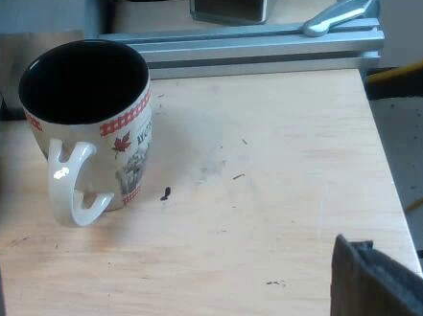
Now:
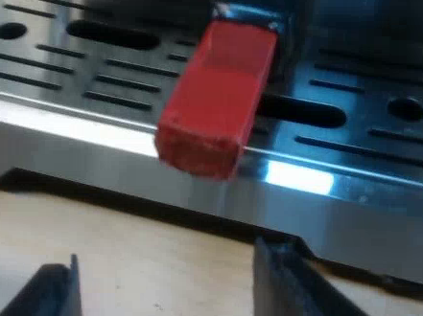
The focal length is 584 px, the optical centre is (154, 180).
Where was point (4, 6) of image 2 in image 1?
out of view
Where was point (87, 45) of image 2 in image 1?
out of view
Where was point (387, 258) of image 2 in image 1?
out of view
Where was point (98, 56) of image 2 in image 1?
out of view
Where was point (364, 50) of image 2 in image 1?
out of view
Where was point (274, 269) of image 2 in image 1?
on the gripper
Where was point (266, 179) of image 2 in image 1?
out of view
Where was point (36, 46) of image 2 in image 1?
out of view
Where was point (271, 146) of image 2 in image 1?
out of view
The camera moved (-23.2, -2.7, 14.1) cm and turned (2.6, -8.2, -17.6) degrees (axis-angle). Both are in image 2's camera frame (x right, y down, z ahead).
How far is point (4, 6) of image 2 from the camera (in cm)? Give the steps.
Same point in image 1: out of view, so can't triangulate
Depth by eye ≈ 37.5 cm
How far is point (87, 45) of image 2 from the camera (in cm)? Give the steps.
Same point in image 1: out of view, so can't triangulate
Depth by eye ≈ 33.9 cm
